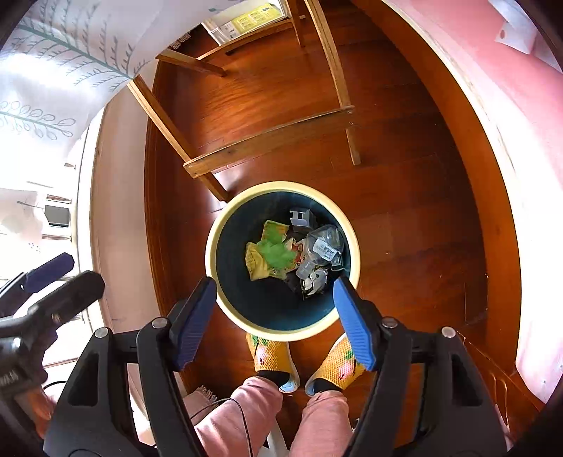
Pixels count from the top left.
### Quick one: pixel (149, 67) or pixel (360, 117), which is farther out from the camera?
pixel (149, 67)

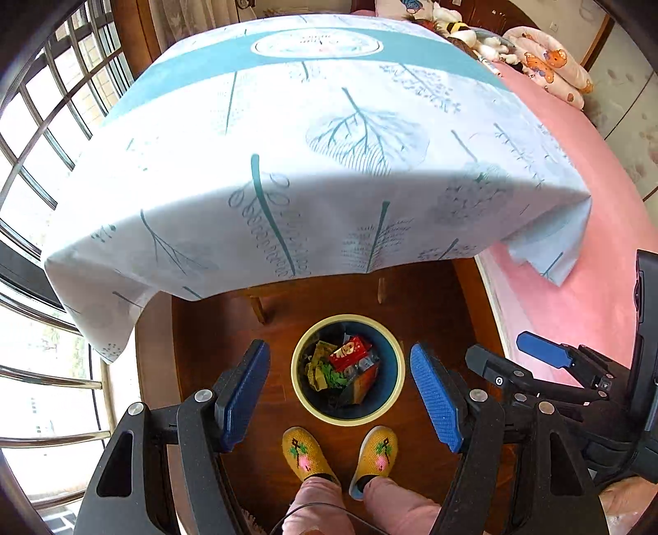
### Quick one: pixel (246, 264) or pixel (471, 430), which is farther out from the camera?
pixel (246, 264)

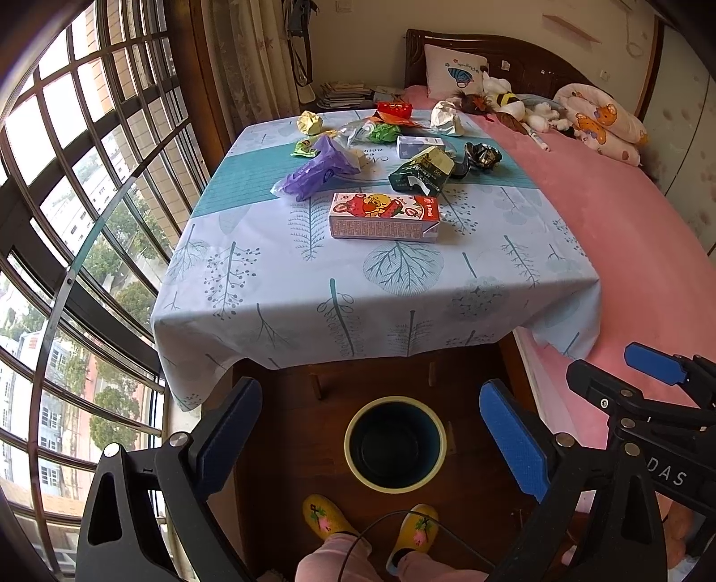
### Quick one: pixel (408, 147) or pixel (500, 263), which is farther out from the camera?
pixel (408, 147)

